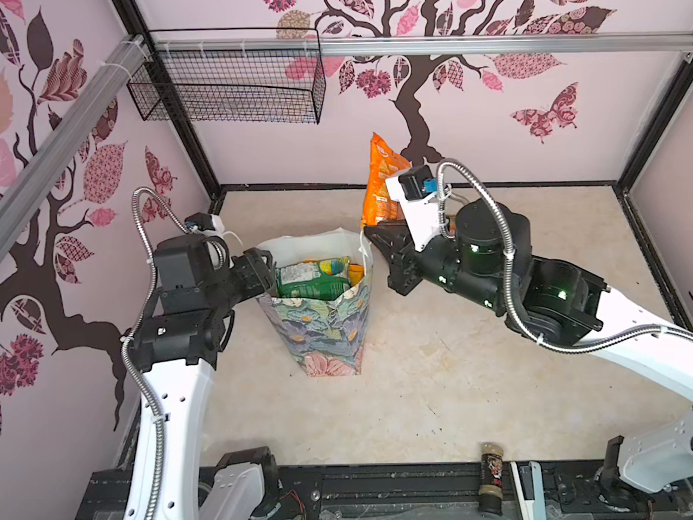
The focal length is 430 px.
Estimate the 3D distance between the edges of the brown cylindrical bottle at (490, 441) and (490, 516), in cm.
11.3
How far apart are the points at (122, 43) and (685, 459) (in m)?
1.15
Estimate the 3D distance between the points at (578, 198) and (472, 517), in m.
0.83
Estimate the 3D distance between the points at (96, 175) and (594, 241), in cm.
111.2
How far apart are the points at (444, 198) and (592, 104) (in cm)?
83.2
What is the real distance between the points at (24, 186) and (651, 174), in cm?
136.6
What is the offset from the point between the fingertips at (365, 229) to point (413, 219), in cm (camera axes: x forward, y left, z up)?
-9.2, -6.2, 1.1
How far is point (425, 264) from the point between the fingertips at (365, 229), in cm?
11.7
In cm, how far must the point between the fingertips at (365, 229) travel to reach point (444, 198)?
15.1
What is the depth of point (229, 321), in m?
0.63
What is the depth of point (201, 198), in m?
1.22
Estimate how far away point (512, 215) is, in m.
0.42
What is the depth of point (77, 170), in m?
0.75
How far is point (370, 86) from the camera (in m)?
1.05
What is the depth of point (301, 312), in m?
0.73
